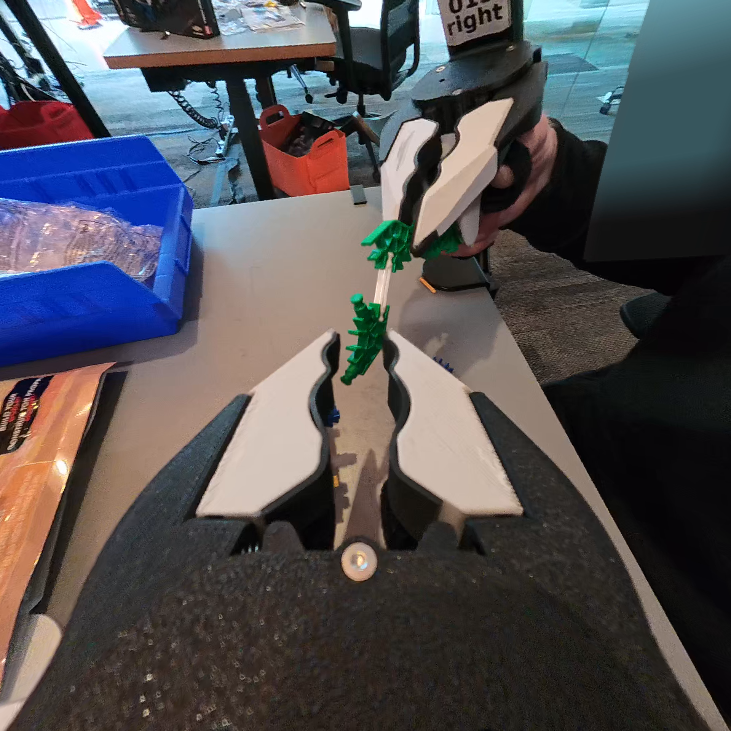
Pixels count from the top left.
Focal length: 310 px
lens-to-spot at pixel <692, 680> distance (centimeters): 17.9
the spot at pixel <364, 96> camera depth (centimeters): 236.1
depth margin the spot at pixel <359, 422> over the spot at pixel <430, 519> (centimeters): 19.7
the spot at pixel <389, 294> observed depth (centimeters): 34.3
the spot at pixel <79, 63> vs the spot at pixel <305, 180> nearer: spot at pixel <305, 180>
